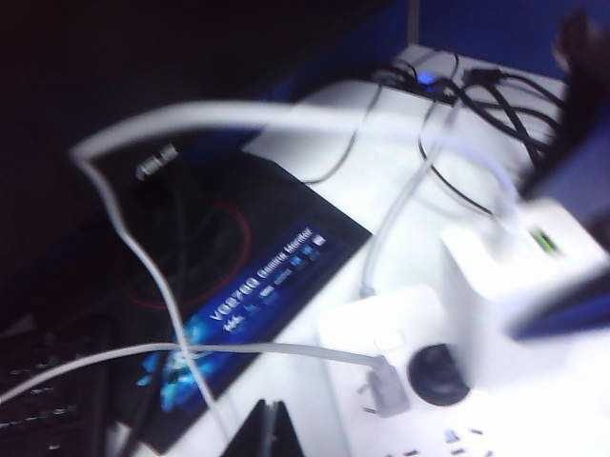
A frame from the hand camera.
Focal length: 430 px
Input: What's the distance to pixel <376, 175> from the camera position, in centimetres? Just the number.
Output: 43.7
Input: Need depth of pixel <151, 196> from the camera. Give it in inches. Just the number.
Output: 13.1
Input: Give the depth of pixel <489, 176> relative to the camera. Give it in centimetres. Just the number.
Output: 41.2
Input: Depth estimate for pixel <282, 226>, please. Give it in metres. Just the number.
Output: 0.400
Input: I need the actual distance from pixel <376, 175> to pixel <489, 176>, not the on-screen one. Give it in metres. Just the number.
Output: 0.107
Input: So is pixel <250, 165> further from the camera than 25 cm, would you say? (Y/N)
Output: Y
